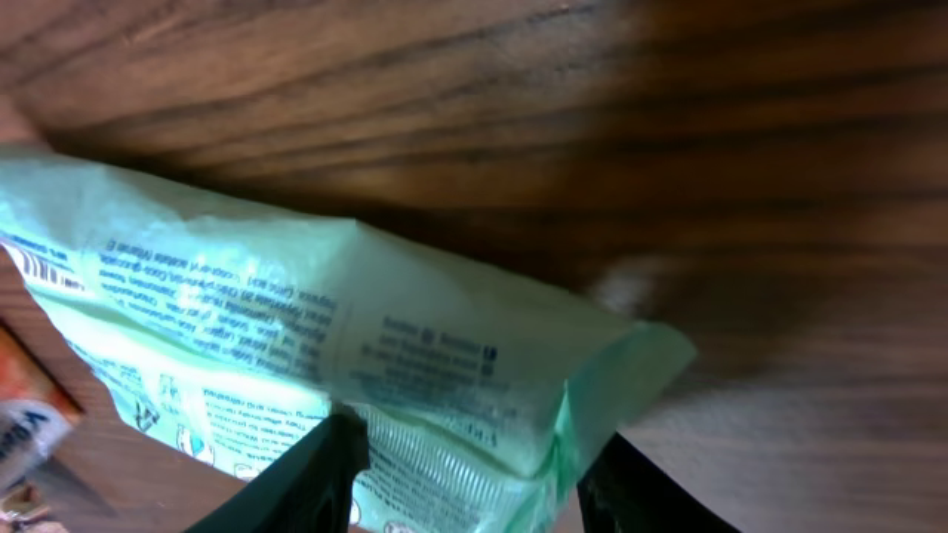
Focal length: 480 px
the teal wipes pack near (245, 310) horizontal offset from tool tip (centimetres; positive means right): -4.0
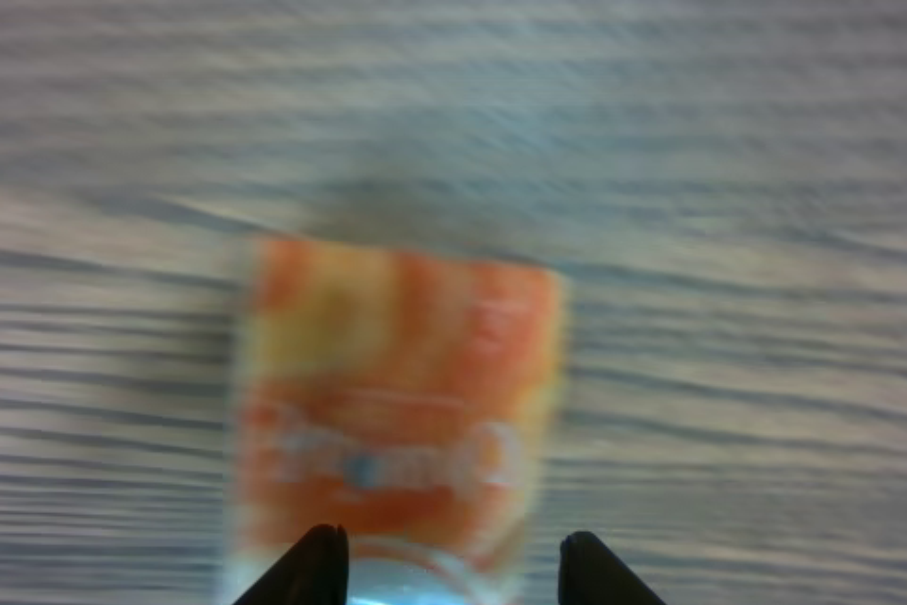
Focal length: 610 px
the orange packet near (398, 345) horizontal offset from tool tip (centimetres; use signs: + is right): -1.1
